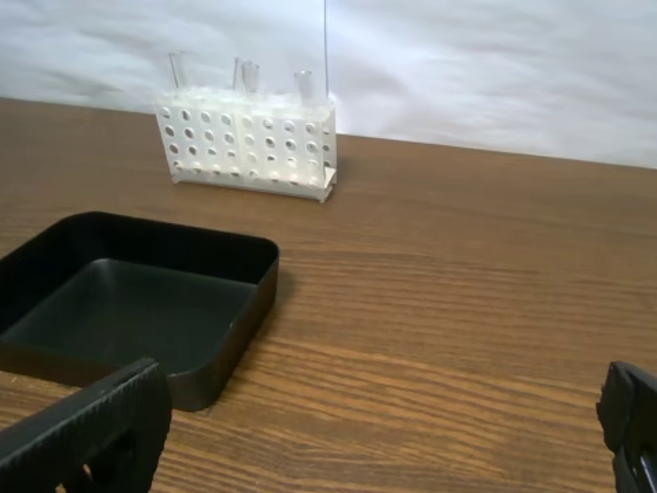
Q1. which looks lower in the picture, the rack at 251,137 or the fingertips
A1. The fingertips.

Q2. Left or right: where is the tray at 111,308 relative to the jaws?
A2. Left.

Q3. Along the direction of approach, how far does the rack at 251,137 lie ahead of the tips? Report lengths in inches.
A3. 13.7 in.

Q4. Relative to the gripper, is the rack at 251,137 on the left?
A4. Yes.

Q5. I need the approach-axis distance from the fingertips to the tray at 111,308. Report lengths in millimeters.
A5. 171 mm.

